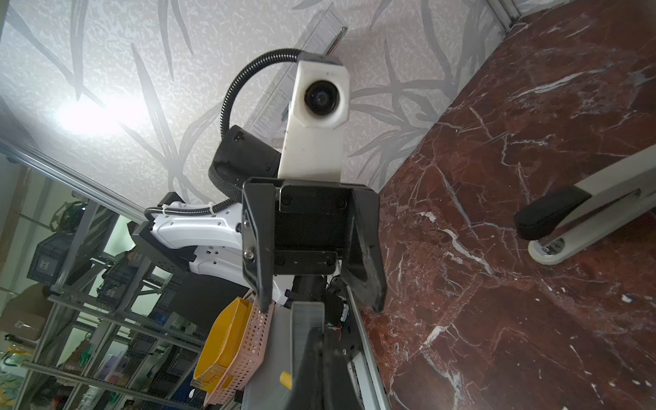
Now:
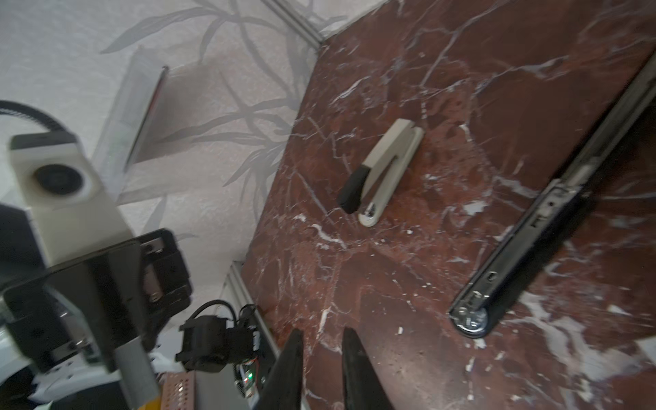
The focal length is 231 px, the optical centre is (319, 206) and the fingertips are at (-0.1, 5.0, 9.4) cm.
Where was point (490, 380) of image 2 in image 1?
out of view
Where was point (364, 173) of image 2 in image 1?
[579, 199]
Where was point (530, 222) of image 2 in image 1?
out of view
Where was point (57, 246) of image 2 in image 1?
[289, 163]
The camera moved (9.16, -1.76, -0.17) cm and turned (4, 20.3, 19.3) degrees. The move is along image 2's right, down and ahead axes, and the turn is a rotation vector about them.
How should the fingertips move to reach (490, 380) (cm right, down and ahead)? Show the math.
Match in image 1: out of view, so can't triangulate
Depth by eye ≈ 20.5 cm
Right of the camera ≈ 15.2 cm
Down from the camera ≈ 14.5 cm
From the fingertips = (right, down, depth) - fingertips = (15.2, 14.5, 20.5) - (-0.1, 5.0, 9.4) = (15.3, 9.5, 11.1) cm
Is that point where the fingertips would close? no
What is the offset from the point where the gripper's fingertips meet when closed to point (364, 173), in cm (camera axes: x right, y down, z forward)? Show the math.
Match in image 1: (579, 199)
Lens distortion: small
Corrected for the turn = (579, 199) rotated by (-4, -20.3, -19.3) degrees = (433, 162)
Shift in x = 433 - 364 = 69 px
Pixels from centre = 433 - 319 = 114 px
Depth = (focal length * move right - pixels from centre * move ahead) / shift = (231 * 9.16 - 114 * (-0.17)) / 69 = (2115.96 - (-19.38)) / 69 = 2135.34 / 69 = 30.9 cm
Right of the camera ≈ 6.1 cm
Down from the camera ≈ -4.1 cm
From the fingertips = (right, down, depth) - fingertips = (6.1, -4.1, 30.9) - (-0.1, 5.0, 9.4) = (6.2, -9.1, 21.5) cm
Is that point where the fingertips would close? no
